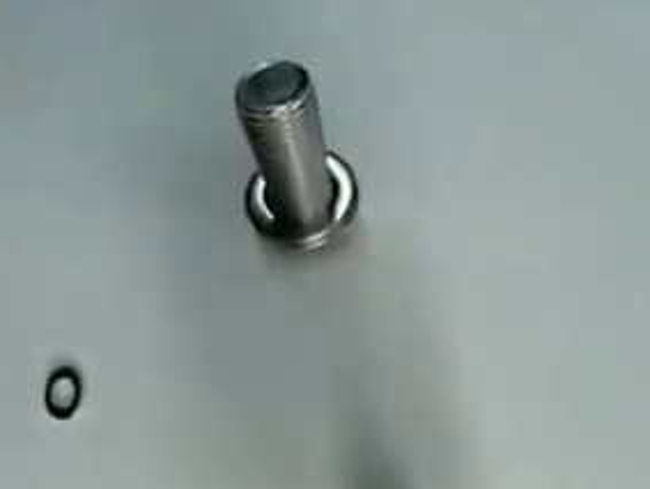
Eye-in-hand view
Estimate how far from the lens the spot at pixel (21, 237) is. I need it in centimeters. Approx. 18.6 cm.
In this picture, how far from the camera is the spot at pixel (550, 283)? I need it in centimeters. Approx. 14.9 cm.
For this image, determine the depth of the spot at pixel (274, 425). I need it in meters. Approx. 0.139 m.
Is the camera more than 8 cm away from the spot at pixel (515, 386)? Yes.
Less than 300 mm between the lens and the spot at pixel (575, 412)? Yes.
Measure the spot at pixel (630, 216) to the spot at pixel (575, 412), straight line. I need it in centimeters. Approx. 7.8 cm.
